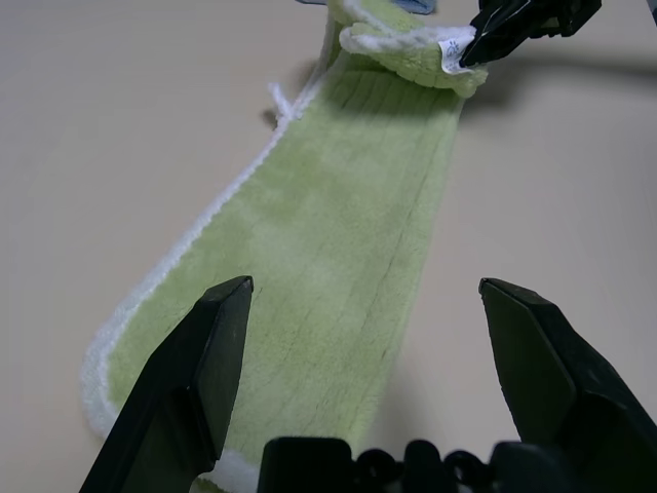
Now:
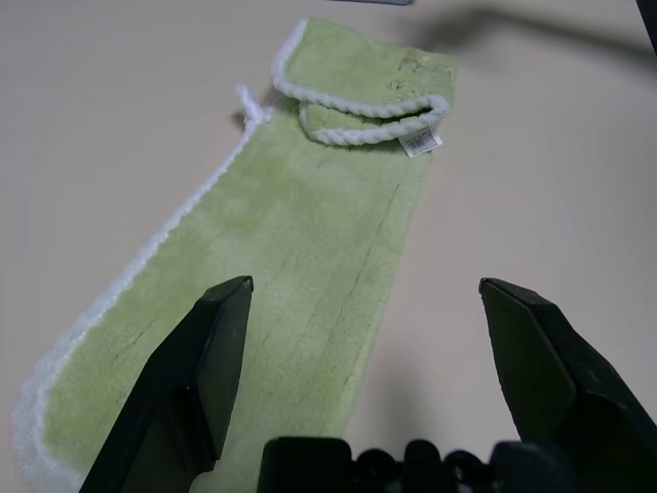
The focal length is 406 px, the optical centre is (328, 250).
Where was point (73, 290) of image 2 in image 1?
[124, 268]
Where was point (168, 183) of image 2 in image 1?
[208, 173]
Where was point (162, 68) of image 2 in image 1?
[196, 67]
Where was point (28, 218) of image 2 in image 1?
[77, 202]
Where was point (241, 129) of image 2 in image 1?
[273, 127]
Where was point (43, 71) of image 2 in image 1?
[83, 68]
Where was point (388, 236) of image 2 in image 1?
[417, 225]
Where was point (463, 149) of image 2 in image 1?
[484, 148]
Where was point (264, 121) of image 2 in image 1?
[295, 118]
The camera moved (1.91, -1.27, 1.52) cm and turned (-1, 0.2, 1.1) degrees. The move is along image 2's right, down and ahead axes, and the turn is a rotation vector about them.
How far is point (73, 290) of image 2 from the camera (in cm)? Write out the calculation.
Same point in image 1: (124, 268)
Lens distortion: small
Corrected for the turn = (124, 268) rotated by (1, -0.2, -1.1) degrees = (123, 265)
Shift in x = 123 - 73 = 50 px
Pixels from centre = 123 - 328 = -205 px
Depth = (focal length * move right - pixels from centre * move ahead) / shift = (406 * 1.91 - (-205) * 1.52) / 50 = (775.46 - (-311.6)) / 50 = 1087.06 / 50 = 21.7 cm
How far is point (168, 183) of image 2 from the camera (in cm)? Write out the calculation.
Same point in image 1: (208, 173)
Lens distortion: small
Corrected for the turn = (208, 173) rotated by (1, -0.2, -1.1) degrees = (205, 168)
Shift in x = 205 - 168 = 37 px
Pixels from centre = 205 - 328 = -123 px
Depth = (focal length * move right - pixels from centre * move ahead) / shift = (406 * 1.91 - (-123) * 1.52) / 37 = (775.46 - (-186.96)) / 37 = 962.42 / 37 = 26.0 cm
